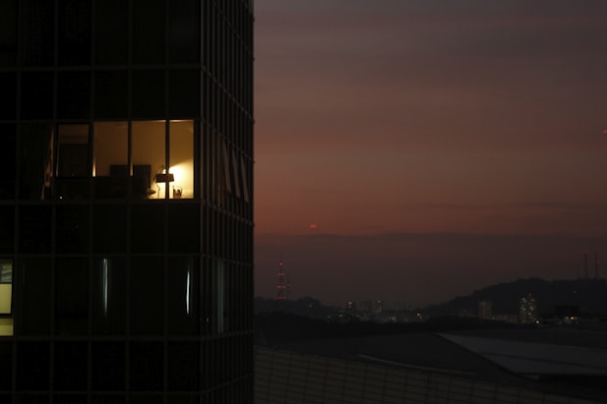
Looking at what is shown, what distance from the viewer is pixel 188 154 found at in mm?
40851

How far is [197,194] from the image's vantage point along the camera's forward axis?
40755 mm

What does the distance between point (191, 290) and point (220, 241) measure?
12.8 feet

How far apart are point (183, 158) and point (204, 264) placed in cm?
345

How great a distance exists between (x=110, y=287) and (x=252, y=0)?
1674 cm

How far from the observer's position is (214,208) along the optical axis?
141 ft

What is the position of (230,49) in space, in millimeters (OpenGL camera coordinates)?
(-2661, 5578, -46813)

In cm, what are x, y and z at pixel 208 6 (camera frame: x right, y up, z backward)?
(-313, 642, -4191)

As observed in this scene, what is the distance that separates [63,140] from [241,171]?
10.2m

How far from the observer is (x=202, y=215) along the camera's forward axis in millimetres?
40663

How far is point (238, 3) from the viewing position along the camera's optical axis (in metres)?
48.7

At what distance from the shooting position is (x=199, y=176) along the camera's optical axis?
40.8 m

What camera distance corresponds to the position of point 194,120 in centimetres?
4069

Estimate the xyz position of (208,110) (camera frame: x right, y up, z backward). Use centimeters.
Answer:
(-312, 299, -4185)

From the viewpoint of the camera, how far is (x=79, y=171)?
40.5m

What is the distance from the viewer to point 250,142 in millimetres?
51683
